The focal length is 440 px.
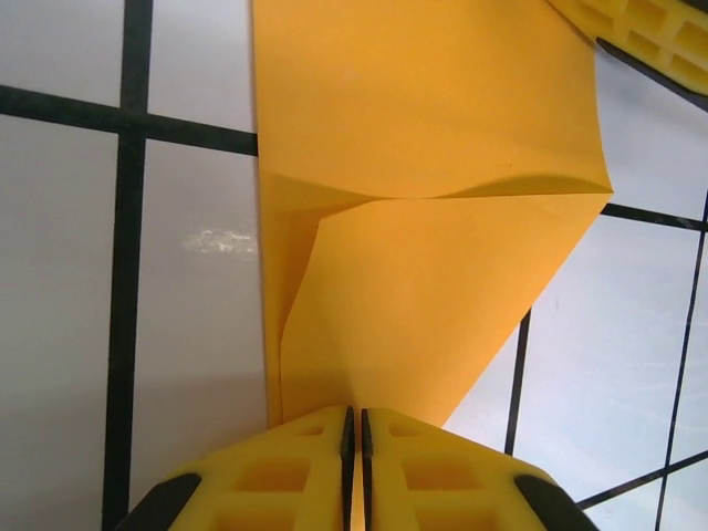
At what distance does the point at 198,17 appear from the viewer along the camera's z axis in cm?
7.1

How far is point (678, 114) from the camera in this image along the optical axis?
0.492 feet

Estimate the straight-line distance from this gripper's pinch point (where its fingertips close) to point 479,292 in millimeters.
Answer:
45

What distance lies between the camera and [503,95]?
10.7 centimetres

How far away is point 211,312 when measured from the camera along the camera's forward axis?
0.257ft

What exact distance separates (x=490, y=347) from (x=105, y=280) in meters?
0.091

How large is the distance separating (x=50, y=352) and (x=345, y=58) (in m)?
0.073

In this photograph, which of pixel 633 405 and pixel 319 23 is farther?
pixel 633 405

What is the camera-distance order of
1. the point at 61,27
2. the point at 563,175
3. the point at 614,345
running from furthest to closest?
the point at 614,345 > the point at 563,175 > the point at 61,27

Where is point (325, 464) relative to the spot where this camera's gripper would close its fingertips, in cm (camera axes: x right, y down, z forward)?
(-0.5, -0.4, -2.7)

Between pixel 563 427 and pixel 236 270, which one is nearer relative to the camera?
pixel 236 270

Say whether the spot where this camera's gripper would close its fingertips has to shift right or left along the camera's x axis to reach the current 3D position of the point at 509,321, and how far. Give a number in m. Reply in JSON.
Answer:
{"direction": "right", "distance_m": 0.041}

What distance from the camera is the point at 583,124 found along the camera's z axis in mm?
124

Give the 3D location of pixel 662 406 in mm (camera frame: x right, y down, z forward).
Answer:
(122, 54, 170)

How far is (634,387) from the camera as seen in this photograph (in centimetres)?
15.7

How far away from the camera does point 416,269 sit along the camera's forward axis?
0.324 ft

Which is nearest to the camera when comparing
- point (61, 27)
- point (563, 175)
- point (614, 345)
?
point (61, 27)

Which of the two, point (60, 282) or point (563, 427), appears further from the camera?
point (563, 427)

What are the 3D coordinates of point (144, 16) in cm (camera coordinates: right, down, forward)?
(-3.2, -3.9, 6.7)

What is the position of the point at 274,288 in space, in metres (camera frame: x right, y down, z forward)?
(-0.015, 0.004, 0.083)

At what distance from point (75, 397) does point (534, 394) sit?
4.54 inches

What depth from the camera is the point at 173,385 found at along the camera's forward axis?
0.250 ft

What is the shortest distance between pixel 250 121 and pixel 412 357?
0.202 feet

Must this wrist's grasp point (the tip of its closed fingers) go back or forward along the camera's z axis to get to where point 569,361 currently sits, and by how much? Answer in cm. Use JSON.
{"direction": "forward", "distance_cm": 4.1}

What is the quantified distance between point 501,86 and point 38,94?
0.095m

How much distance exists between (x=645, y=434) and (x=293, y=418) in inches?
5.90

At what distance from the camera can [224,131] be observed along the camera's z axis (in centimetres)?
7.6
